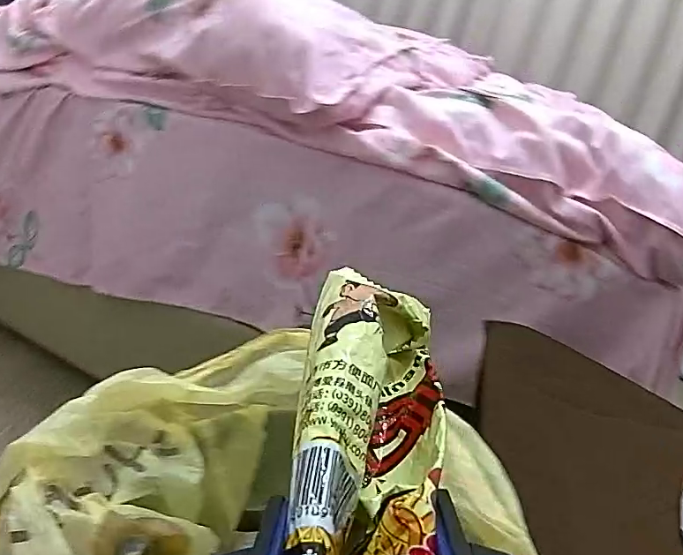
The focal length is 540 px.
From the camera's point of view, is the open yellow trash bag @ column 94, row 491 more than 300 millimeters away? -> No.
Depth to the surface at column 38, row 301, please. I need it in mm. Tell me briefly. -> It's about 889 millimeters away.
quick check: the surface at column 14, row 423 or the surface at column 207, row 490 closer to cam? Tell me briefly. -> The surface at column 207, row 490 is closer to the camera.
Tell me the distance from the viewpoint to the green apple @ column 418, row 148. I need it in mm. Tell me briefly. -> There isn't a green apple in this view.
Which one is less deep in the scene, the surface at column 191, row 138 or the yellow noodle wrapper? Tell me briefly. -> The nearer one is the yellow noodle wrapper.
